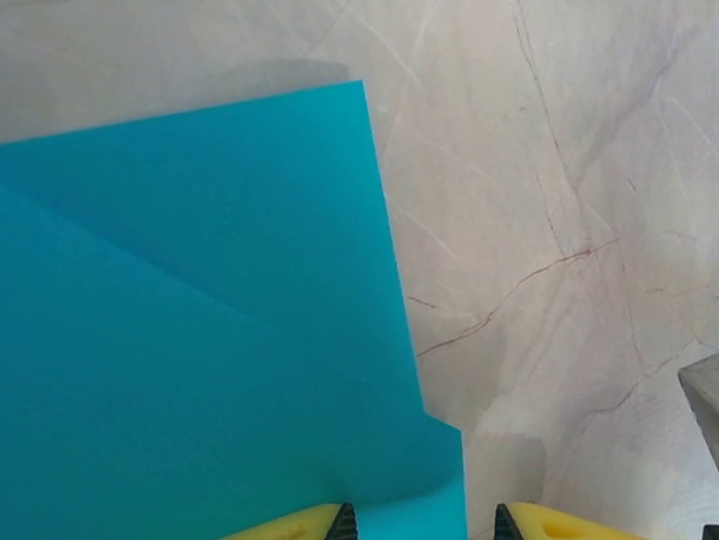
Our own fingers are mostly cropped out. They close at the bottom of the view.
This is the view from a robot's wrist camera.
To be in line with the layered teal paper at column 199, row 371, the fingertips should slide 2.9 cm left.
The layered teal paper at column 199, row 371 has a depth from the camera of 7.0 cm.
